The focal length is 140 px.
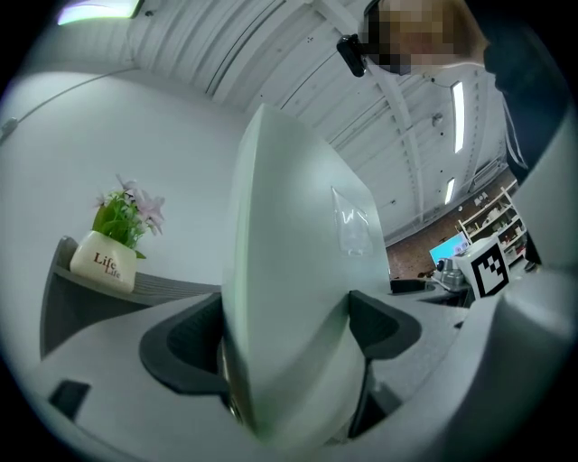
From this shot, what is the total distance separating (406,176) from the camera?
2.156m

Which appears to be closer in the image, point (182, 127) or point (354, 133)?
point (182, 127)

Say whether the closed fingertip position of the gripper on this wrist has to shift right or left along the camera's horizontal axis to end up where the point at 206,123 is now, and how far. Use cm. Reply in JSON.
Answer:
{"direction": "left", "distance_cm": 51.8}

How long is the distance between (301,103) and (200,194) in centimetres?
143.8

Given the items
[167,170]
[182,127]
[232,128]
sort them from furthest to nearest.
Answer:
1. [232,128]
2. [182,127]
3. [167,170]

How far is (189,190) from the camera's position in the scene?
39.7 centimetres

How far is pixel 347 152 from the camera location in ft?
5.564

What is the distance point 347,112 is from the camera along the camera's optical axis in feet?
3.969

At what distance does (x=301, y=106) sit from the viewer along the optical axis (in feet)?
3.761

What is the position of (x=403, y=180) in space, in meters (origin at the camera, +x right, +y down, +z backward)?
(2.357, -1.011, -2.269)

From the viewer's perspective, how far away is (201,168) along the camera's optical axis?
0.475m

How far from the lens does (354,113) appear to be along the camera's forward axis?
47.90 inches

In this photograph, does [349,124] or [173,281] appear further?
[349,124]

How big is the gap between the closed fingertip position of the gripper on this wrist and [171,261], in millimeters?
346

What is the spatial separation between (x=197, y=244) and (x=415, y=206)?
4.967m

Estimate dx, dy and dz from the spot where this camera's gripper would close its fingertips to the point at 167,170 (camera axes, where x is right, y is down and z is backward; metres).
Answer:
(-0.438, -0.259, -0.252)

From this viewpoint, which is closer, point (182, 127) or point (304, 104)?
point (182, 127)

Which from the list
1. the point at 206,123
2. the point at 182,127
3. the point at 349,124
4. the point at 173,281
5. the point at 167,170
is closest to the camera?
the point at 173,281

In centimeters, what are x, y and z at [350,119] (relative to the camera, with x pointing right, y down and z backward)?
(72.6, -131.2, -128.3)

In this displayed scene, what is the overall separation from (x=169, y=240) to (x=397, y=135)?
261.4 cm

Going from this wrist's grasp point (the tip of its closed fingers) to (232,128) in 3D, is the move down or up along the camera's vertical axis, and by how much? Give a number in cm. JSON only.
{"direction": "up", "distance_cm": 76.5}

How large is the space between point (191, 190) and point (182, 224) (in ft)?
0.455

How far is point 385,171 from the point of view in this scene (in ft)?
6.701

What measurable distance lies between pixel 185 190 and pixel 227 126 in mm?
693

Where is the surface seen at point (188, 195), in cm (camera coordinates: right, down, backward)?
(-34.0, -11.4, -38.9)

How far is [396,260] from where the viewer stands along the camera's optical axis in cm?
442.1

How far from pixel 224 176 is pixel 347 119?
1.622m
